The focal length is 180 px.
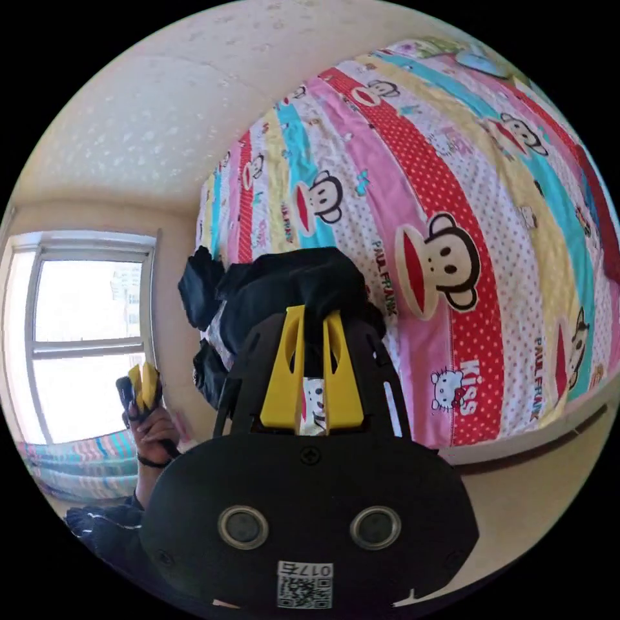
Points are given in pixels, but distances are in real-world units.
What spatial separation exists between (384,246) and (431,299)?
0.434 ft

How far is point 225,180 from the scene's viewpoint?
2.485ft

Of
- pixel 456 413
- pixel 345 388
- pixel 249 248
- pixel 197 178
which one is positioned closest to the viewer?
pixel 345 388

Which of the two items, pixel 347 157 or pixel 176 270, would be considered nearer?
pixel 347 157

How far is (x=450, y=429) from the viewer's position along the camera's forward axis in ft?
0.693

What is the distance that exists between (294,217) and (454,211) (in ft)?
1.228

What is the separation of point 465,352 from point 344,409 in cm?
28.1

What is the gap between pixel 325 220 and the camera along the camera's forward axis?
0.384 metres

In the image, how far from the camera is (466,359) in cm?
21.6

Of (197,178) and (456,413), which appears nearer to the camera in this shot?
(456,413)

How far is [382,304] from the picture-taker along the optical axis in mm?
319

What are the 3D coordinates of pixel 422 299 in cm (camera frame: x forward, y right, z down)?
(26.8, 18.9, -2.8)

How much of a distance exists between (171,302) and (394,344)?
4.719ft

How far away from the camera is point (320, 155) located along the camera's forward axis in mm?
393

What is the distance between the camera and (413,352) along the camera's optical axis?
0.276 meters

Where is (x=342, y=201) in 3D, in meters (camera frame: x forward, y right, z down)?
(0.357, 0.073, -0.257)

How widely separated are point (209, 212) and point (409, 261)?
3.531ft

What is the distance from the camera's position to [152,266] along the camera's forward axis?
1002mm

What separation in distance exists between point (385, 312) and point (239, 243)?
1.864 ft

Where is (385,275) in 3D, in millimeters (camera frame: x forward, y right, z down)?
(314, 139, -75)

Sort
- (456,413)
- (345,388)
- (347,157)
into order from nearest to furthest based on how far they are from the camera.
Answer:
1. (345,388)
2. (456,413)
3. (347,157)

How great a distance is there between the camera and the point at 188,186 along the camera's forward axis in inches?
36.64

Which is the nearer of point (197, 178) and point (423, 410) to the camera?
point (423, 410)
